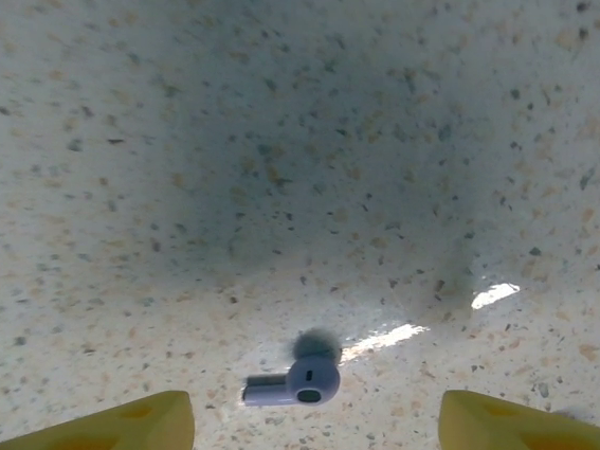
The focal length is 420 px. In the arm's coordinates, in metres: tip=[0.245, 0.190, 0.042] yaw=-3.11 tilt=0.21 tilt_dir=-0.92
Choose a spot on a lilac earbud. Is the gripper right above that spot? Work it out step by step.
Lilac earbud: at (292, 383)
Going straight down, the gripper lands at: (326, 350)
Gap right in the image ≈ -0.008 m
Gap up in the image ≈ -0.008 m
Image right, in the arm's axes = (cos(yaw), sin(yaw)) = (cos(-3.11), sin(-3.11)) = (-1.000, -0.032)
Image up, in the arm's axes = (-sin(yaw), cos(yaw)) = (0.032, -1.000)
Move = gap right × image right + gap up × image up = -0.008 × (-1.000, -0.032) + (-0.008) × (0.032, -1.000) = (0.008, 0.008) m
New position = tip + move = (0.245, 0.190) + (0.008, 0.008) = (0.253, 0.198) m
Distance to move = √(0.008² + 0.008²) = 0.011 m
Lined up (within 0.02 m)? 0.011 < 0.02, so yes
